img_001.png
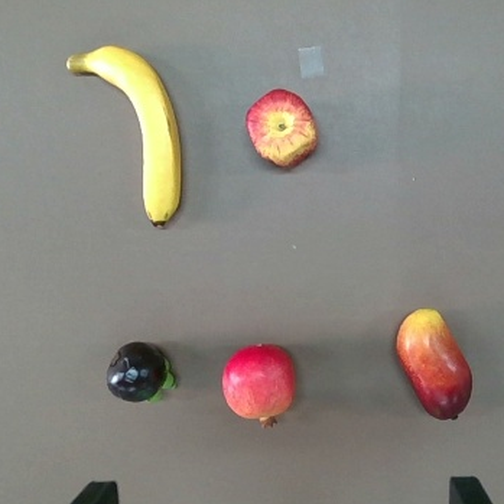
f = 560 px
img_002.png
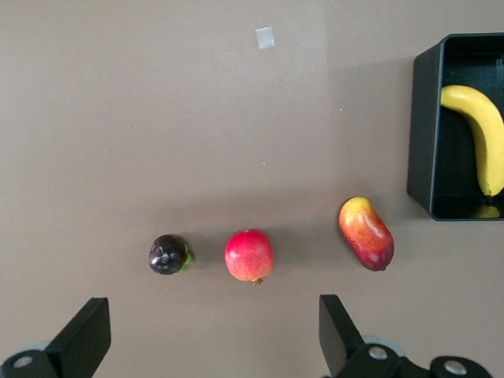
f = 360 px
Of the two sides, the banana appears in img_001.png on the left.
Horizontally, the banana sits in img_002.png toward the right.
